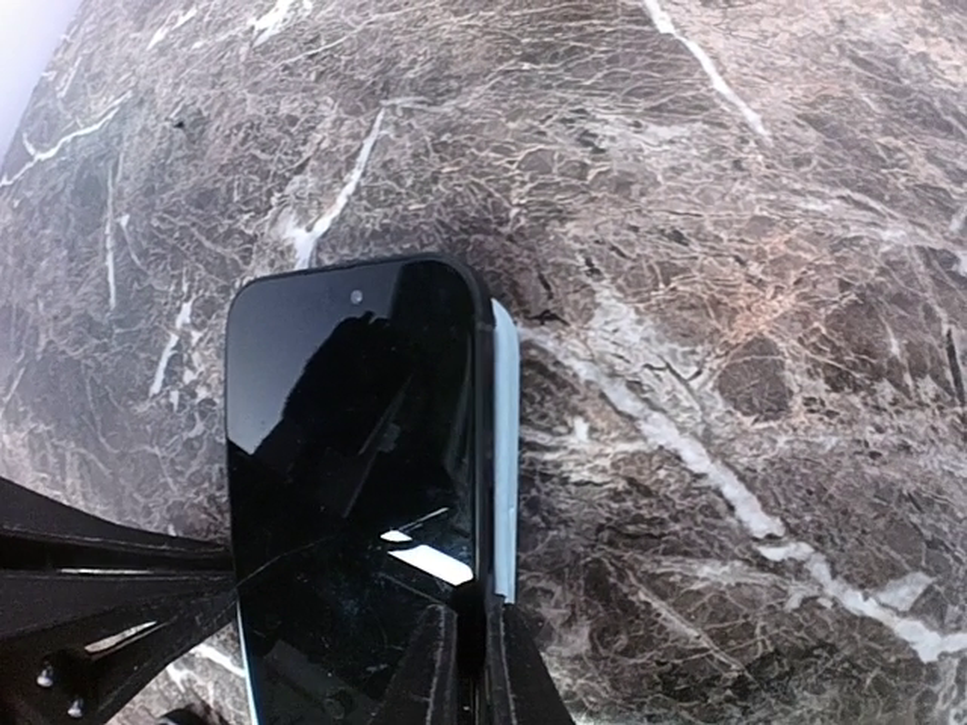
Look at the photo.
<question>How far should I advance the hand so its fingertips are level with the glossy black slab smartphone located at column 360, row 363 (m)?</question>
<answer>0.033 metres</answer>
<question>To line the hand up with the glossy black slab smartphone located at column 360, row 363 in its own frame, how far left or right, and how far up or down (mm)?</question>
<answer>23 millimetres to the left and 42 millimetres up</answer>
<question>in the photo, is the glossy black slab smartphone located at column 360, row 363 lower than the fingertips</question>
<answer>no</answer>
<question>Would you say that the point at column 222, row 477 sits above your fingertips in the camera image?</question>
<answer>yes</answer>
